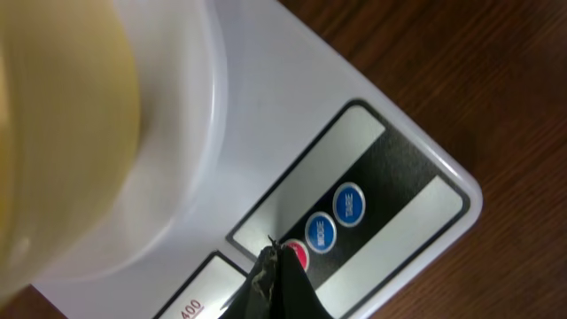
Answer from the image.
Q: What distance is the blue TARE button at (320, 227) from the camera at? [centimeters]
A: 10.2 centimeters from the camera.
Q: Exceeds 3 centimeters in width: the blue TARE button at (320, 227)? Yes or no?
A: No.
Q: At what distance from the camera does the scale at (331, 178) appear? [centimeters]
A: It's about 9.8 centimeters away.
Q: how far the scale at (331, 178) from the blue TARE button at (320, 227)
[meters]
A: It comes to 0.018 meters.
